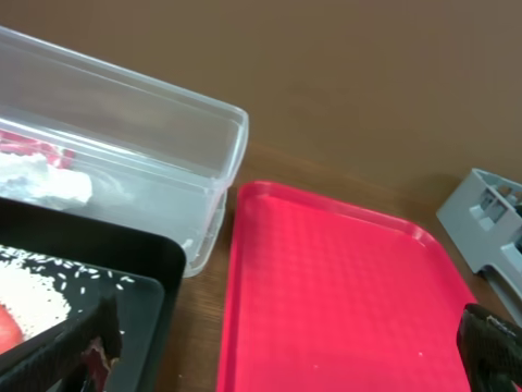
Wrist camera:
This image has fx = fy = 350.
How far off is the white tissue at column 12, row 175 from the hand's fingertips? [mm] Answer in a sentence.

The white tissue at column 12, row 175 lies roughly 315mm from the fingertips.

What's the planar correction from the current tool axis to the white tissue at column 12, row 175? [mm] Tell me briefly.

Go 236mm to the left and 43mm down.

